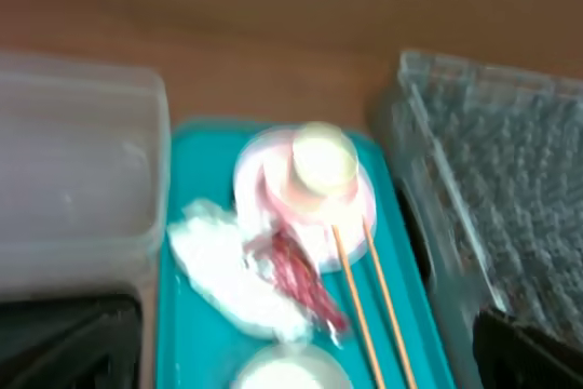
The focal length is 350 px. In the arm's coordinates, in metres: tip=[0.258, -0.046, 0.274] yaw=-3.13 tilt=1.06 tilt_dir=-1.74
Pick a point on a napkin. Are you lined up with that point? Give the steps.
Napkin: at (226, 271)
Where the gripper would land if lowered vertically: (211, 388)
Gap right in the image ~ -0.003 m
Gap up in the image ~ 0.104 m
Image right, in the arm's axes = (cos(yaw), sin(yaw)) = (cos(-3.13), sin(-3.13)) = (-1.000, -0.012)
Image up, in the arm's axes = (-sin(yaw), cos(yaw)) = (0.012, -1.000)
Move = gap right * image right + gap up * image up = -0.003 * (-1.000, -0.012) + 0.104 * (0.012, -1.000) = (0.004, -0.104) m
Goal = tip + move = (0.258, -0.046) + (0.004, -0.104) = (0.262, -0.150) m
Length of the move = sqrt(0.004**2 + (-0.104)**2) = 0.104 m
Lined up (within 0.02 m)? 0.104 >= 0.02, so no
